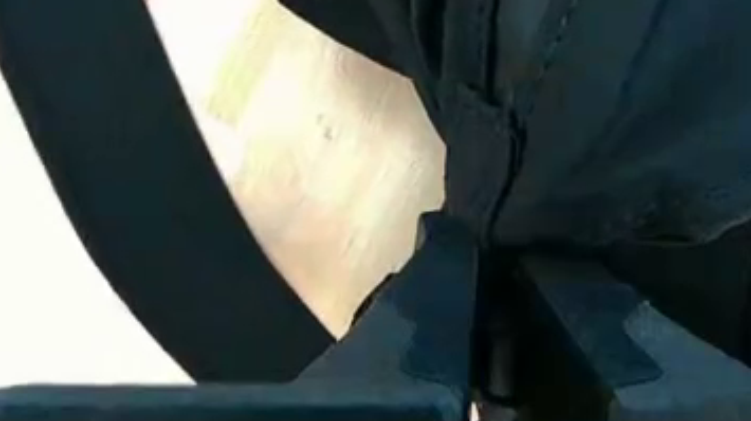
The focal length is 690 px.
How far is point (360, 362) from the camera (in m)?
0.061
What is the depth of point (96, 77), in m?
0.211
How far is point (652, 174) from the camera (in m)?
0.093
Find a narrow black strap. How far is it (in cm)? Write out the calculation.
Position in the image: (157, 221)
Edges: (14, 95), (153, 27)
Apparent size = sqrt((153 - 14)^2 + (95 - 27)^2) = 155 px
Real size ≈ 4.7 cm
Depth = focal length * real size / apparent size = 690 * 4.7 / 155 = 20.9 cm
